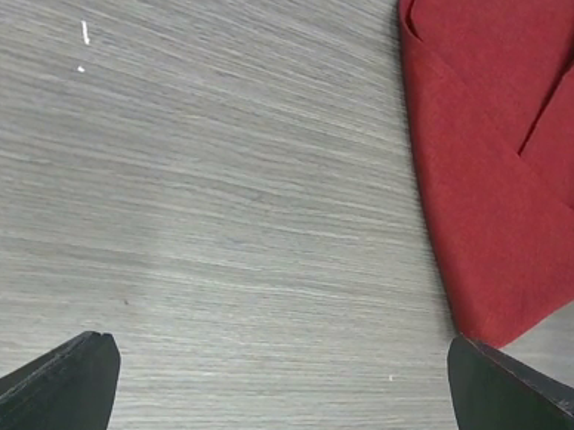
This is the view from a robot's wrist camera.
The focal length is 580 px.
- What left-right shift would put the TCP in line with the cloth near <515, 12>, in mm? Count right as positive.
= 168
- After a 440 millimeters push forward along its pointing axis, is the end effector still shy of the cloth near <515, 12>? Return a boolean.
= False
